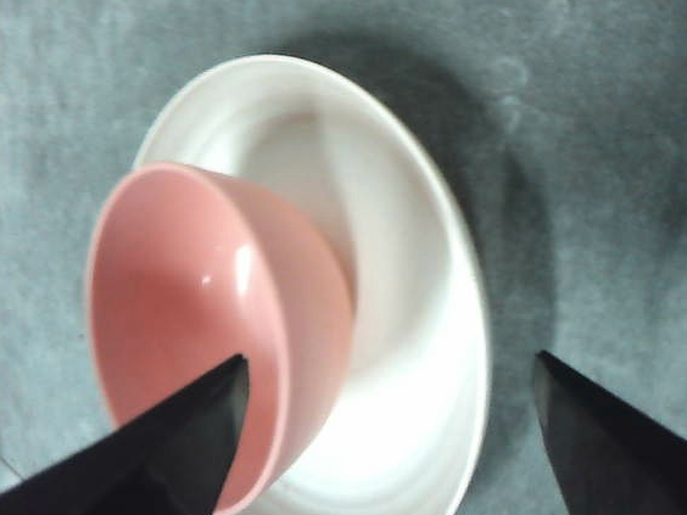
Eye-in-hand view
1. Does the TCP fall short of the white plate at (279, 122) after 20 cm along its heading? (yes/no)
No
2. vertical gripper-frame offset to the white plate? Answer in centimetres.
Up 3.4 cm
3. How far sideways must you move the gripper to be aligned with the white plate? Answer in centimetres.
Left 4.7 cm
